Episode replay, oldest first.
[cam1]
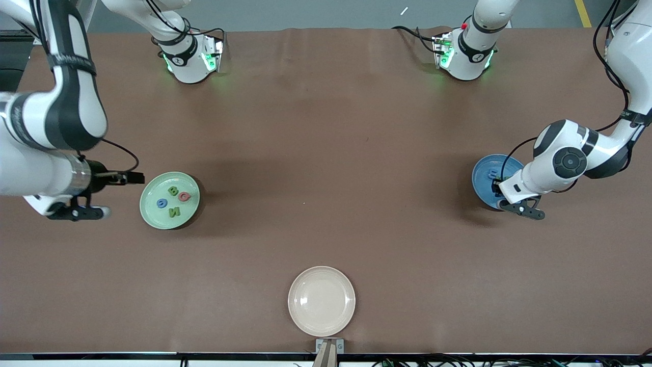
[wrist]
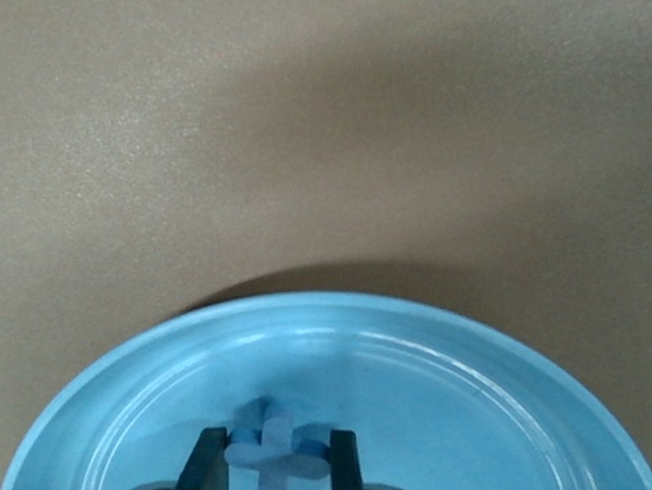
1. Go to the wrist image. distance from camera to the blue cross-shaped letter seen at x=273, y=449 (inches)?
5.6 in
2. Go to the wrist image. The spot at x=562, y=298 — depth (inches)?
6.2 in
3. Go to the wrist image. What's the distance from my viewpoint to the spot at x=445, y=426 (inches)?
6.4 in
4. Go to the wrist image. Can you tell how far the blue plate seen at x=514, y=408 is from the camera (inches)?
6.2 in
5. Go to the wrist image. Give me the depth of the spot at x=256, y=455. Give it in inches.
5.6 in
